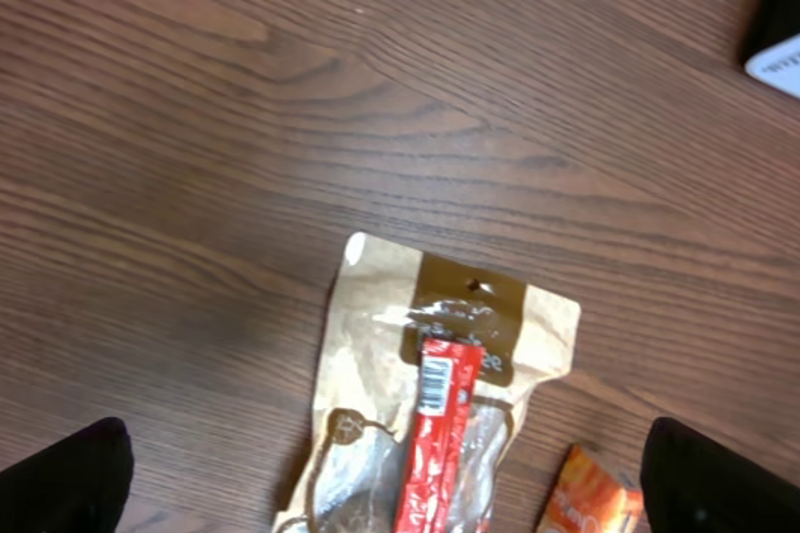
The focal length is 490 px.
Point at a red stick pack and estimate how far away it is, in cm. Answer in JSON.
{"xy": [452, 359], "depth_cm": 26.5}
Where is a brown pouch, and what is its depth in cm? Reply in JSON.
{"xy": [412, 295], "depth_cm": 27.8}
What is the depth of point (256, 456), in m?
0.296
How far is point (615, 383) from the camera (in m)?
0.328
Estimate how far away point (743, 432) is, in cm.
35.3
